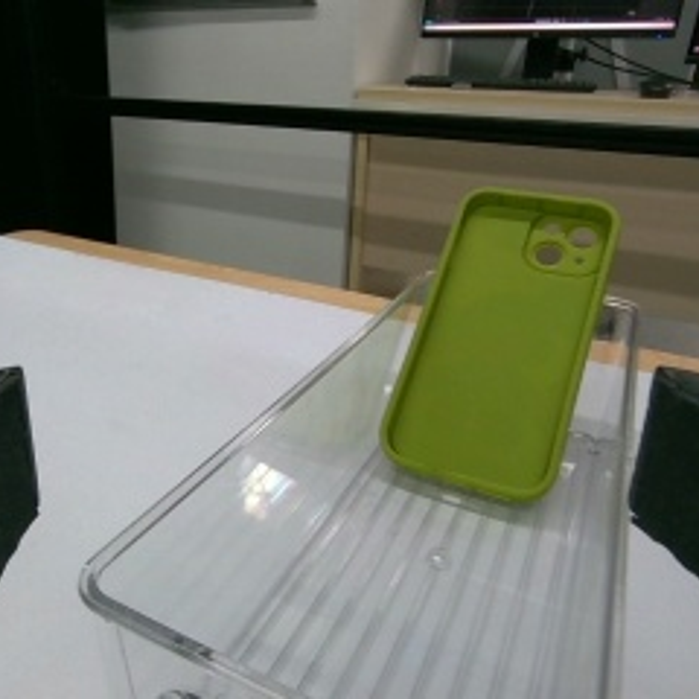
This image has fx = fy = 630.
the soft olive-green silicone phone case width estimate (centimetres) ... 7
